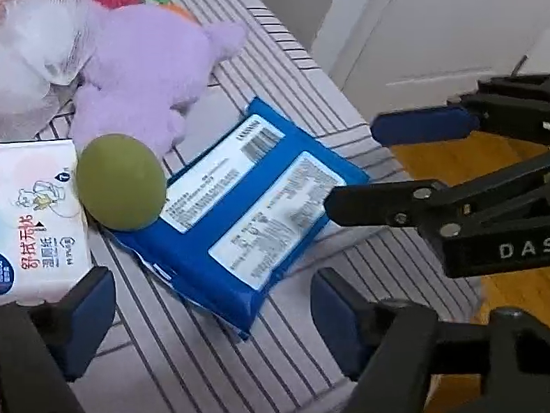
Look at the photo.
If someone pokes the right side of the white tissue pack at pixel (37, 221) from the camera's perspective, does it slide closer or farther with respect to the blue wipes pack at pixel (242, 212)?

Farther.

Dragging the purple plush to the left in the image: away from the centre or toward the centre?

Away from the centre.

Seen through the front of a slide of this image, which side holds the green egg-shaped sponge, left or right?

Left.

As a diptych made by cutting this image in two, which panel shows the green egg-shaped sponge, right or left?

Left.

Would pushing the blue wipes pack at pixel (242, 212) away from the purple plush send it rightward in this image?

Yes.

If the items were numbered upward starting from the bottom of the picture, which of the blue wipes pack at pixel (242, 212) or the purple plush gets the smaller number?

The blue wipes pack.

